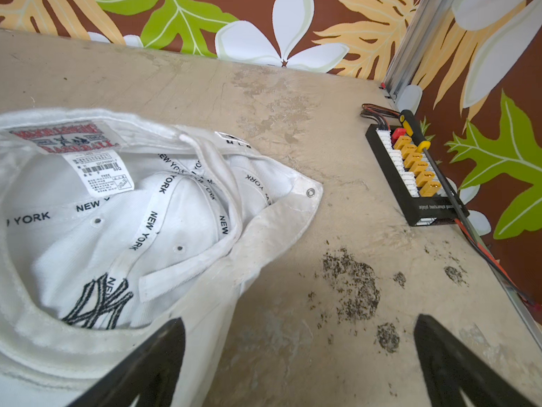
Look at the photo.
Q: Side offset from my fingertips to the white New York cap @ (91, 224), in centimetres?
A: 14.9 cm left.
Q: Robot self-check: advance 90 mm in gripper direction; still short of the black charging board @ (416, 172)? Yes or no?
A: Yes.
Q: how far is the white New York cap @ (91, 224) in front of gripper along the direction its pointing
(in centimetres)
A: About 7.8 cm.
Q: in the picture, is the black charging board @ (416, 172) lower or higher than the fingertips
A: Higher.
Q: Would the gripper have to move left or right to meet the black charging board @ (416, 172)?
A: Right.
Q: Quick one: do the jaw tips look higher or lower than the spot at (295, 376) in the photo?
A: Higher.
